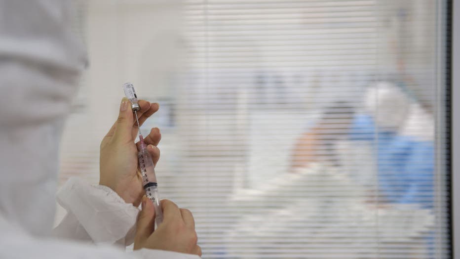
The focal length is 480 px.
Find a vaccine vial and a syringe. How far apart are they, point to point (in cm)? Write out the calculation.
Vaccine vial: pixel (131, 95), depth ≈ 57.3 cm
Syringe: pixel (145, 159), depth ≈ 59.9 cm
Offset in the image plane ≈ 8.0 cm
Depth offset = 59.9 − 57.3 = 2.6 cm
Total distance = √(offset in the image plane² + depth offset²) = √(8.0² + 2.6²) = 8.4 cm
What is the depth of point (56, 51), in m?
0.338
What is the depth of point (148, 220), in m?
0.521
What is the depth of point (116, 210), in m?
0.549
